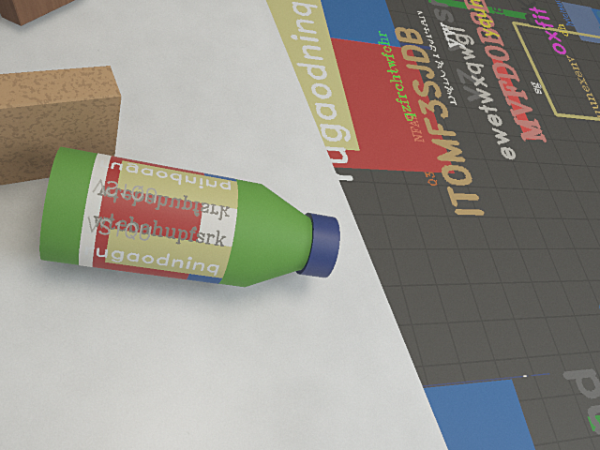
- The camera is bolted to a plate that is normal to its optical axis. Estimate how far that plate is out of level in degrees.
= 36
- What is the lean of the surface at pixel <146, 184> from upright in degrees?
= 86
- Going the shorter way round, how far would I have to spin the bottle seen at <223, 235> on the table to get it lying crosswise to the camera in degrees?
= 0
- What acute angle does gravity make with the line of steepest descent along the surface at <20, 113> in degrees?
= 0
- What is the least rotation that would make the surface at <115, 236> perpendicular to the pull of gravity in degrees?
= 53
